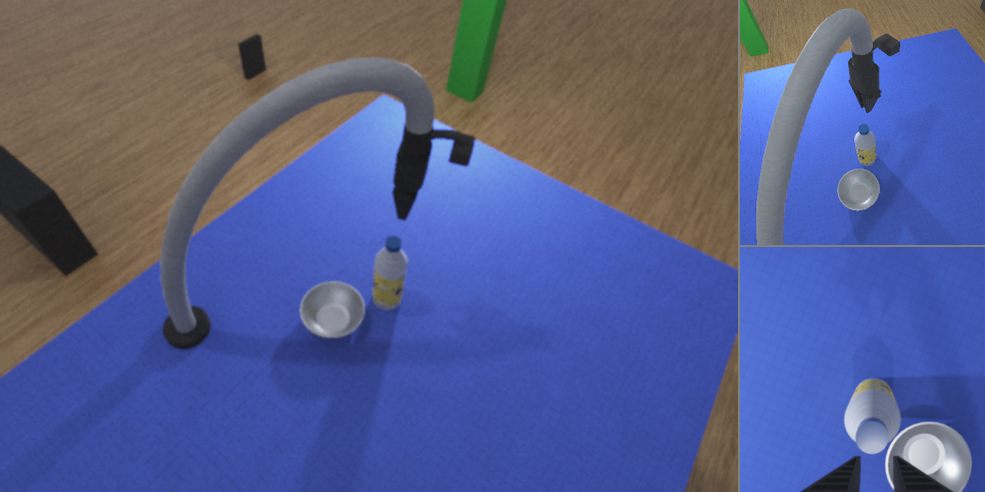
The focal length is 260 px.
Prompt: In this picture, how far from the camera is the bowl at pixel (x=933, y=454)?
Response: ~42.6 cm

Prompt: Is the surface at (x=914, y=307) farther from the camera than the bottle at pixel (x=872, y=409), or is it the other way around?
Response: The surface at (x=914, y=307)

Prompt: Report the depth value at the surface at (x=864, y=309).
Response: ~41.6 cm

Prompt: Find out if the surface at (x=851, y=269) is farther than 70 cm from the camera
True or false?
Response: False

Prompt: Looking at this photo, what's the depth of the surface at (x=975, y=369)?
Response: ~41.5 cm

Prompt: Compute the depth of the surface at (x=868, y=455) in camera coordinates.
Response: ~43.5 cm

